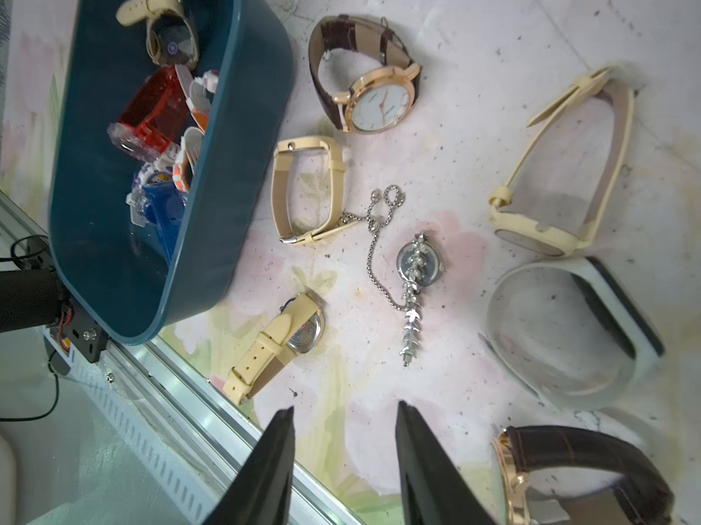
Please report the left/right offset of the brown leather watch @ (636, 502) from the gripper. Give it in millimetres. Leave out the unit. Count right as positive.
127

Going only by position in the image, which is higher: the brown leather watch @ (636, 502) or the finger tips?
the finger tips

